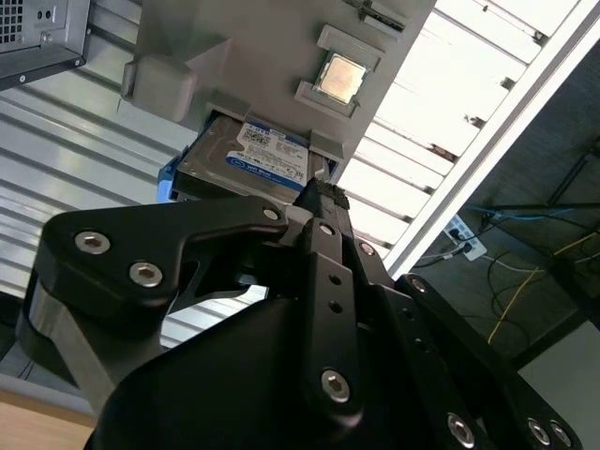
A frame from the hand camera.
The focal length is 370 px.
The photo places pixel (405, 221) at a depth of 41.3 centimetres.
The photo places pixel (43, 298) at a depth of 7.4 centimetres.
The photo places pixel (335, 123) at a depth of 34.6 centimetres.
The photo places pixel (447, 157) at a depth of 37.1 centimetres.
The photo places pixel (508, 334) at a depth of 164.3 centimetres.
